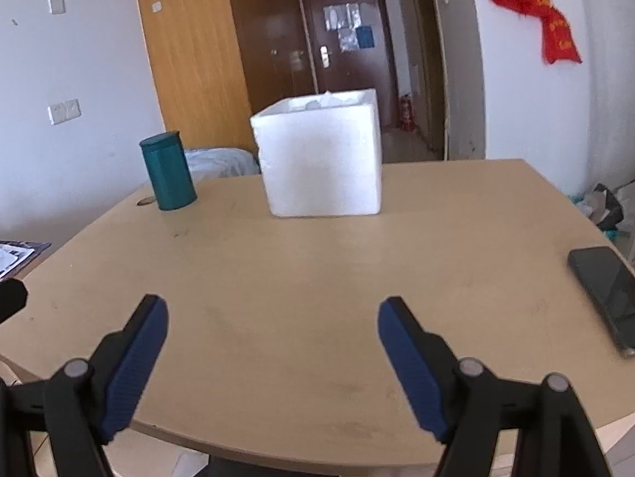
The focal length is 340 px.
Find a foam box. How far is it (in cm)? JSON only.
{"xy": [318, 143], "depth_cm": 45.0}
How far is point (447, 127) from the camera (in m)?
2.210
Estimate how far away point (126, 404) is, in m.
0.072
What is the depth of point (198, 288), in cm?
39.2
